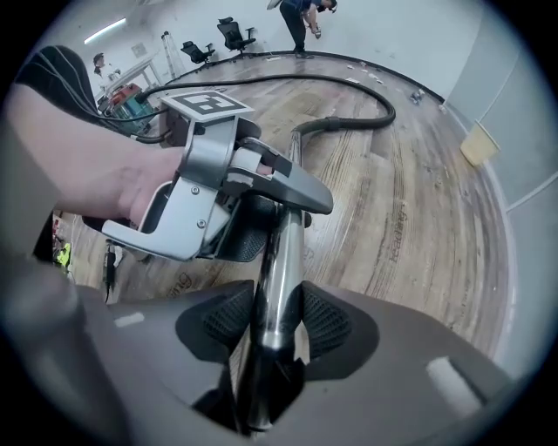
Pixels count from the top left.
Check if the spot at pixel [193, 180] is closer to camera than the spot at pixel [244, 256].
yes
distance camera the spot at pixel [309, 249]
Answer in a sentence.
The camera is separated from the spot at pixel [309, 249] by 24.3 centimeters.
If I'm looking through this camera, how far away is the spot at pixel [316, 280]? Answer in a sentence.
The z-distance from the camera to the spot at pixel [316, 280] is 22.0 centimeters.
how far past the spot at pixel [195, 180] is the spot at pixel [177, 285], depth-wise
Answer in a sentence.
Subtracting the depth of the spot at pixel [195, 180] from that of the spot at pixel [177, 285] gives 15.5 centimeters.
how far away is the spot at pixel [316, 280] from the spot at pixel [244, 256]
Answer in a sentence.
Between the spot at pixel [244, 256] and the spot at pixel [316, 280], the distance is 15.7 centimeters.
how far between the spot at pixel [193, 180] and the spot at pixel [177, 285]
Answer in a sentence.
Taking depth into account, the spot at pixel [193, 180] and the spot at pixel [177, 285] are 28.3 centimeters apart.
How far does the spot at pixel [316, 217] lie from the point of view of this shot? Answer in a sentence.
From the viewpoint of this photo, the spot at pixel [316, 217] is 26.7 centimeters away.
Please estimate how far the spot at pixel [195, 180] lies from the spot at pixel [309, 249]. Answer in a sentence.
The distance from the spot at pixel [195, 180] to the spot at pixel [309, 249] is 21.8 centimeters.
